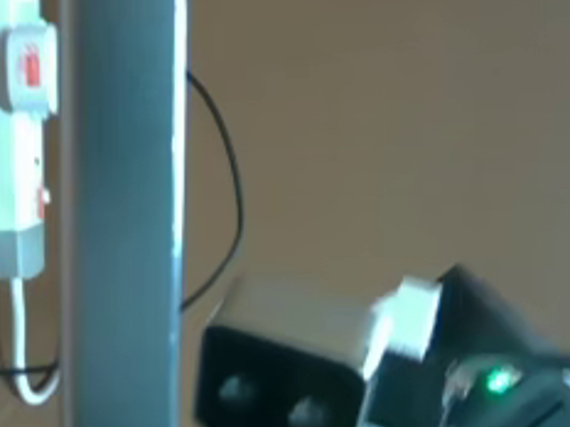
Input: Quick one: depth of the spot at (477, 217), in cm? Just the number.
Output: 83
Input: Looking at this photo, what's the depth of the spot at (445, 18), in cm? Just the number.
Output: 80
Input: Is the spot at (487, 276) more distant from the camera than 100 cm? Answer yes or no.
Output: no
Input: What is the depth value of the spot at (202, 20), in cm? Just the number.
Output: 81
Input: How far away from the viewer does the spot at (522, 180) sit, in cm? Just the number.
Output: 82
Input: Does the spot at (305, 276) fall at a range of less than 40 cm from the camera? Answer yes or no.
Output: no
